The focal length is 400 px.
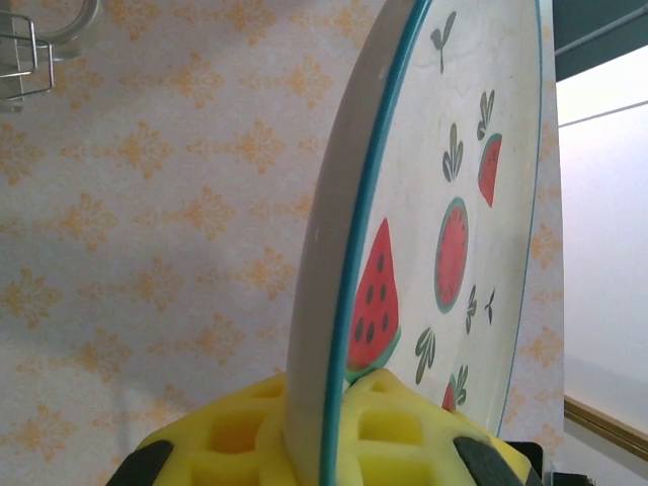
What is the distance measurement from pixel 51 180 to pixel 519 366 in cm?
60.8

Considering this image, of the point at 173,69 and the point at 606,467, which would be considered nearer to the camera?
the point at 173,69

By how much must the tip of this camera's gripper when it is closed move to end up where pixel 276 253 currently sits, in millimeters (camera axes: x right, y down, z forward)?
(-50, -24, 366)

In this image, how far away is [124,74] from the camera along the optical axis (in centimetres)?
40.6

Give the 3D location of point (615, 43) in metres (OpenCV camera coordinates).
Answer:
(1.317, -0.894, 1.758)

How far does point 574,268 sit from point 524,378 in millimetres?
1471

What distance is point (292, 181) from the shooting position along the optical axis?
1.505 feet

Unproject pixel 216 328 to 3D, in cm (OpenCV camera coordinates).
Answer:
(-11.6, 9.5, 44.7)

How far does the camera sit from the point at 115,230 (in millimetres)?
413

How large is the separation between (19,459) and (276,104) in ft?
1.505

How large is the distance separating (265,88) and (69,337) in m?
0.338

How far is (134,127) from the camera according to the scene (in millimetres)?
411

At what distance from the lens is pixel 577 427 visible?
1745 millimetres

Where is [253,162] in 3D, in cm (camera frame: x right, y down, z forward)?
(-7.3, -9.1, 44.6)

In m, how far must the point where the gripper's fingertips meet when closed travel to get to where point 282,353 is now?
0.389

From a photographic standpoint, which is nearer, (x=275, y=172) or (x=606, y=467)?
(x=275, y=172)

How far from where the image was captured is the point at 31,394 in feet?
1.322

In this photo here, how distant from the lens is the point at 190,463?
0.058 metres

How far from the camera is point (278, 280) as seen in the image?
0.462 meters

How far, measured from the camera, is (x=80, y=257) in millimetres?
406

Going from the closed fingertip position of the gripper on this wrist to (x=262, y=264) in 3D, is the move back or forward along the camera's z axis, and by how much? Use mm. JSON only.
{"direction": "forward", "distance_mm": 362}

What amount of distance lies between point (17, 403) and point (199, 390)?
178mm

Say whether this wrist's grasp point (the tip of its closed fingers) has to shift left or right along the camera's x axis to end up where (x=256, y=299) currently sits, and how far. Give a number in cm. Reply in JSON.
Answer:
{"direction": "left", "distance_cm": 7.3}

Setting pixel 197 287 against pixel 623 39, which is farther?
pixel 623 39
